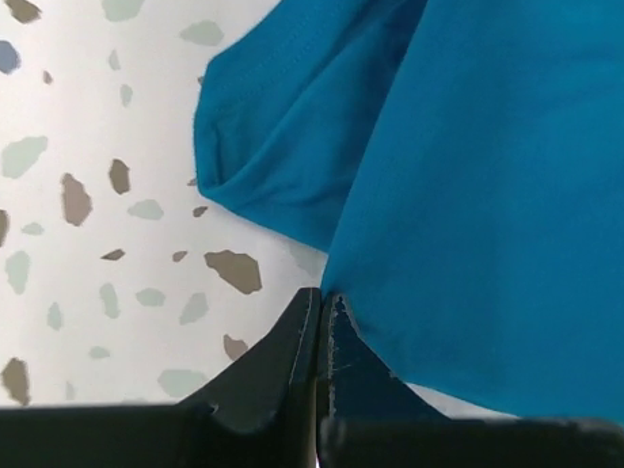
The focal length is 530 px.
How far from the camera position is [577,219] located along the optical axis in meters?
0.194

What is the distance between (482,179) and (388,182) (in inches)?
1.47

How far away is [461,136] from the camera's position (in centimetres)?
18.8

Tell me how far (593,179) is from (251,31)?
5.69 inches

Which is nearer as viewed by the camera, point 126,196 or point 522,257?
point 522,257

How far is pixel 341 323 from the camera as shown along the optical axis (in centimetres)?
11.5

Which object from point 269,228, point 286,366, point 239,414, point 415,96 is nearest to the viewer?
point 239,414

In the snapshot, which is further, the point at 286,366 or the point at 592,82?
the point at 592,82

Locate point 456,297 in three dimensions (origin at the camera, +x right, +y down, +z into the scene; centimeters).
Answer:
(5.4, 2.4, 19.4)

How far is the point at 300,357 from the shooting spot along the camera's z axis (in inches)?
3.80

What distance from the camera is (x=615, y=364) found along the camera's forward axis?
0.197m

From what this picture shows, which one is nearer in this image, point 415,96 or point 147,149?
point 415,96

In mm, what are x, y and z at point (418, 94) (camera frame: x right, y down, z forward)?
(38, -50, 183)

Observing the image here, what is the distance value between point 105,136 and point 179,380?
0.103m

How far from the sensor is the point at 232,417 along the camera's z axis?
70 millimetres

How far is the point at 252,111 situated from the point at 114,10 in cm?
7.1

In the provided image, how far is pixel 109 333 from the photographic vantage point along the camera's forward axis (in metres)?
0.220

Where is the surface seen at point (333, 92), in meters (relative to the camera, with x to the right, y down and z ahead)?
(0.008, -0.054, 0.199)

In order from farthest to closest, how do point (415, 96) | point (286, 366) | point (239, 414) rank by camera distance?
point (415, 96)
point (286, 366)
point (239, 414)

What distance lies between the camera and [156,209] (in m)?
0.217

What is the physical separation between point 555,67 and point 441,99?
0.047m

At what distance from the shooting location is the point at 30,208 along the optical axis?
22.1 cm

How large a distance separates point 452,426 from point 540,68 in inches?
7.41
